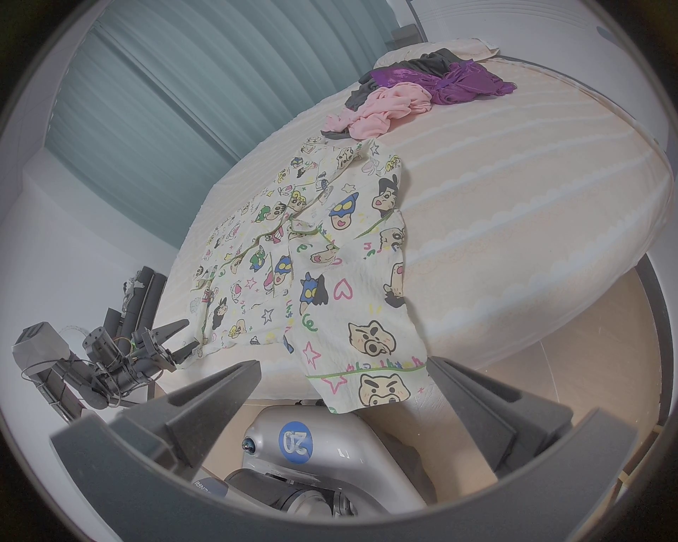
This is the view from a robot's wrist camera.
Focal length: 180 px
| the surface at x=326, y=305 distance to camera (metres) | 0.189 |
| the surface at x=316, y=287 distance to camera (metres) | 0.201 |
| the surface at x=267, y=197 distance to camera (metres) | 0.434 |
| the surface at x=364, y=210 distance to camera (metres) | 0.225 |
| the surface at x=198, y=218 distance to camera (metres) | 0.957 |
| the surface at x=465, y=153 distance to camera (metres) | 0.207 |
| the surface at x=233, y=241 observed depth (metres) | 0.435 |
